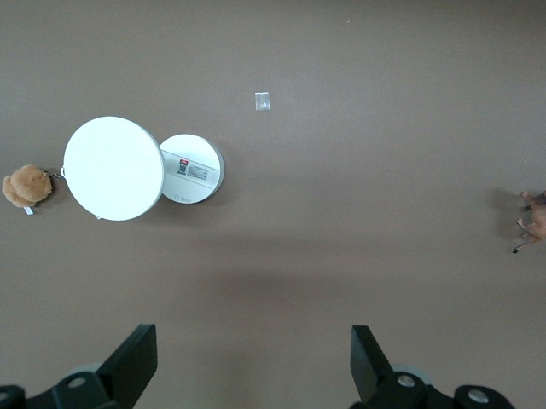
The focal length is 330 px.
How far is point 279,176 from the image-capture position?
58.7cm

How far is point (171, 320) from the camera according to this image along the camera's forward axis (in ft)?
2.072

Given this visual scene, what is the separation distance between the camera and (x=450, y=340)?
61.9 centimetres

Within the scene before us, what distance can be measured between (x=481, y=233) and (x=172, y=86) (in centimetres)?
60.7

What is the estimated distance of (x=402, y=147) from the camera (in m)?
0.573

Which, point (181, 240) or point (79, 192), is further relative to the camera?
point (181, 240)

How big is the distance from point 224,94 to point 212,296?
36.8cm

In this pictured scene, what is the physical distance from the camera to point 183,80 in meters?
0.569

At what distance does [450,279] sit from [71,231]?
709 millimetres

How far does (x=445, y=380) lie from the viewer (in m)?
0.631

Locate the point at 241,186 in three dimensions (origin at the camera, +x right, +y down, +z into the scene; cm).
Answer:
(-6.2, -3.9, 59.1)

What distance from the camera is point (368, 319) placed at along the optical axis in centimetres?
61.8

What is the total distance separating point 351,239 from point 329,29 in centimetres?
36.2

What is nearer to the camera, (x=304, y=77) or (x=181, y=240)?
(x=304, y=77)

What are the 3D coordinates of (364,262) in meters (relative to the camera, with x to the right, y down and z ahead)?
(0.163, 0.098, 0.604)

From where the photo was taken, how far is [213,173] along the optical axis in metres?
0.563

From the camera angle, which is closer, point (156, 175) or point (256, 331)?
point (156, 175)

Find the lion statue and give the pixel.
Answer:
(534, 220)
